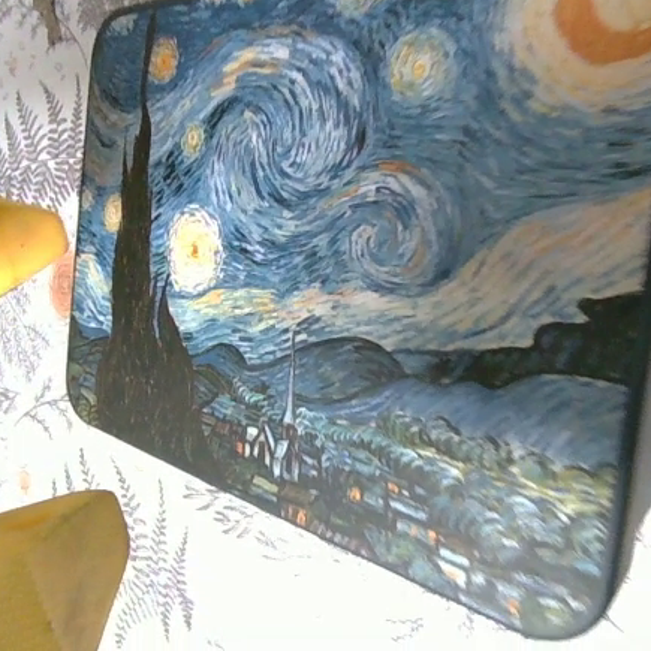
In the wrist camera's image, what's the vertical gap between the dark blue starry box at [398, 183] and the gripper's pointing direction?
Up: 4.2 centimetres

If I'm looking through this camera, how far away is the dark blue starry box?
11.8 centimetres

